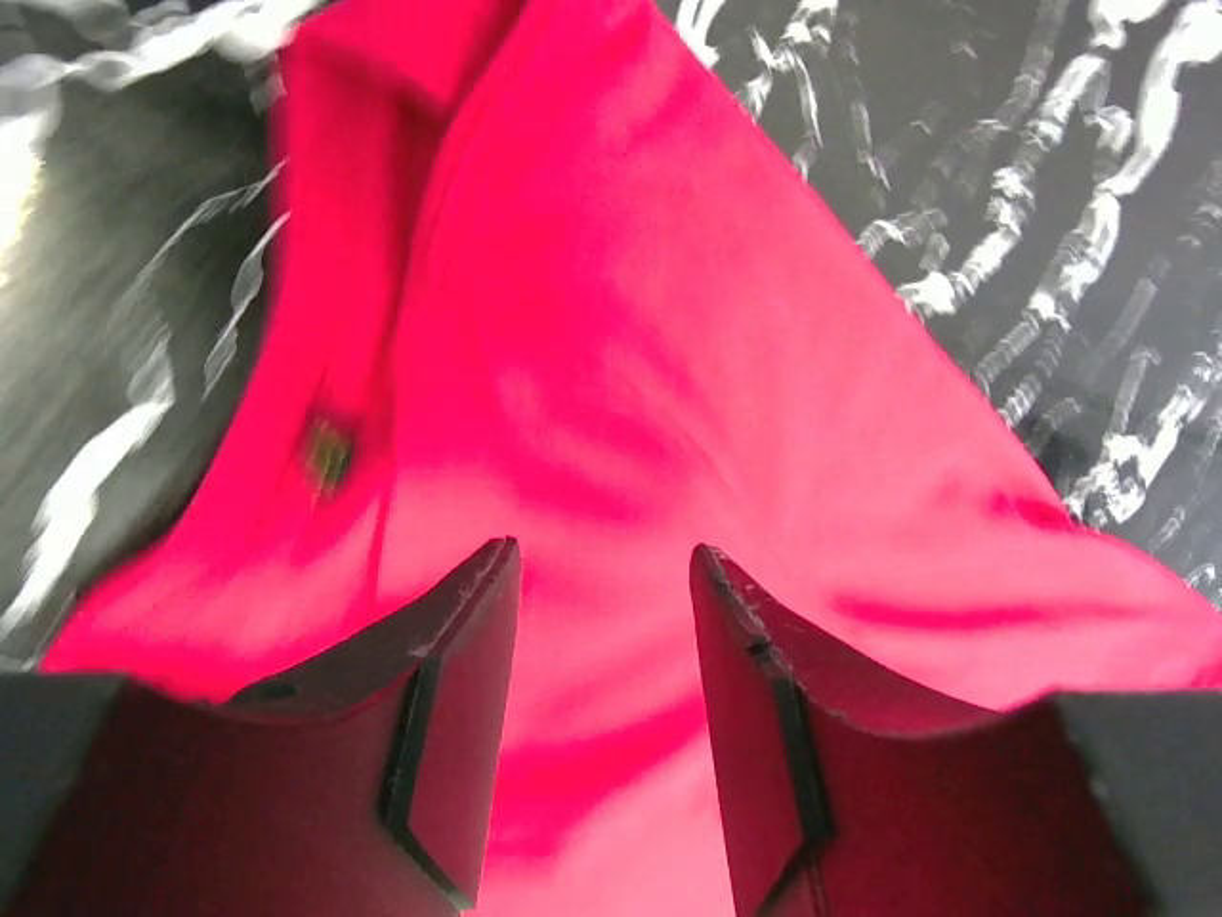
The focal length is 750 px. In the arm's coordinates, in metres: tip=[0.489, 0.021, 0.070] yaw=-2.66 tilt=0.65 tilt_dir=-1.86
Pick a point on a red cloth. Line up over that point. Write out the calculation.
Red cloth: at (600, 342)
Going straight down, the gripper lands at: (518, 475)
Offset right in the image ≈ 0.021 m
Offset up in the image ≈ 0.032 m
Image right, in the arm's axes = (cos(yaw), sin(yaw)) = (cos(-2.66), sin(-2.66)) = (-0.886, -0.463)
Image up, in the arm's axes = (-sin(yaw), cos(yaw)) = (0.463, -0.886)
Move = offset right * image right + offset up * image up = 0.021 * (-0.886, -0.463) + 0.032 * (0.463, -0.886) = (-0.004, -0.038) m
New position = tip + move = (0.489, 0.021) + (-0.004, -0.038) = (0.485, -0.017) m
Distance to move = sqrt((-0.004)^2 + (-0.038)^2) = 0.038 m
Lined up before moving (within 0.02 m)? 0.038 >= 0.02, so no
